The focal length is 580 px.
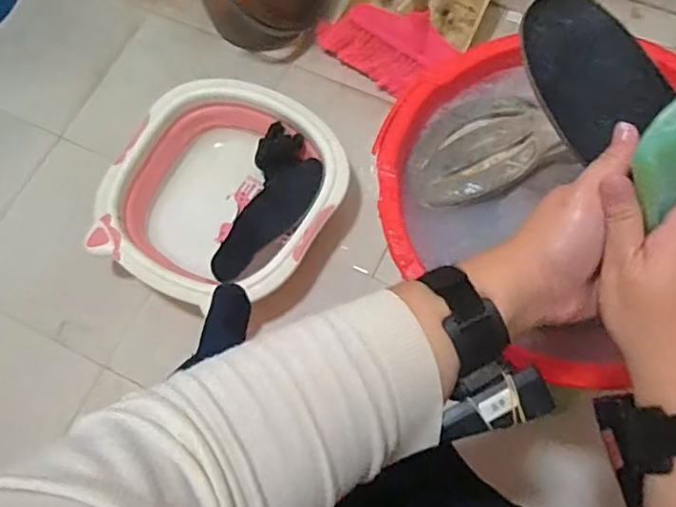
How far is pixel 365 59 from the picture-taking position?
0.982 metres

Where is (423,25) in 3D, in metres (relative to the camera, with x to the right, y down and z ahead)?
(0.135, -0.358, 0.906)

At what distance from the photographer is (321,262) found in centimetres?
86.3

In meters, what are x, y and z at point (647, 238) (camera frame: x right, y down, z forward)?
(0.175, -0.008, 0.327)

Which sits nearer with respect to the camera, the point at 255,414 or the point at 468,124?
the point at 255,414

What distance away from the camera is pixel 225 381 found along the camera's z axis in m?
0.310

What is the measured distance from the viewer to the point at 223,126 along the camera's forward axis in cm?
91.9

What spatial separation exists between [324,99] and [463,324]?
82.4 centimetres

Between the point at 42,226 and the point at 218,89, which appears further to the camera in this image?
the point at 42,226

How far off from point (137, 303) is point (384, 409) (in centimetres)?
67.4

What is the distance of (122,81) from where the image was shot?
1059 mm

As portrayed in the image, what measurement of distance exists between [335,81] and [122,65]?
0.391 meters

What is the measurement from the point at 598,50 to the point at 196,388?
32.5cm

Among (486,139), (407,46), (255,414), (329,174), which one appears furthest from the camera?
(407,46)

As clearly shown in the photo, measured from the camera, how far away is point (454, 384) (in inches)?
13.56

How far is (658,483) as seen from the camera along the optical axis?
0.309 m

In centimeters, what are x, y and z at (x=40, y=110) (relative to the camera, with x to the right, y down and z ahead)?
(-58.6, -28.1, 113.9)

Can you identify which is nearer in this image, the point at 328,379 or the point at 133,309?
the point at 328,379

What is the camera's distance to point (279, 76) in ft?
3.503

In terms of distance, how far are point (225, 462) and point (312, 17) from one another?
86.4cm

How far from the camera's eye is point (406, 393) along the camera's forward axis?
1.088ft

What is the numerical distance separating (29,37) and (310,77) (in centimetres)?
56.0

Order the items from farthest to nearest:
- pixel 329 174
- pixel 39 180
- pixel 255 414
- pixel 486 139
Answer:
pixel 39 180, pixel 329 174, pixel 486 139, pixel 255 414
